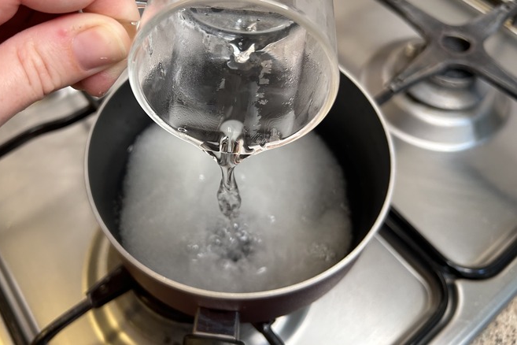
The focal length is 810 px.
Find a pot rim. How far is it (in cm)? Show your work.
Position in the image: (261, 293)
Edge pixels: (101, 224), (384, 217)
Span in pixels = sqrt((384 - 101)^2 + (224 - 217)^2) = 283 px
Physical span ≈ 13.4 cm
Depth = focal length * physical span / span in pixels = 810 * 13.4 / 283 = 38.4 cm
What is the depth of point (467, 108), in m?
0.531
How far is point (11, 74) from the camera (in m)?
0.398
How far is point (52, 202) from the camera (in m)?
0.520
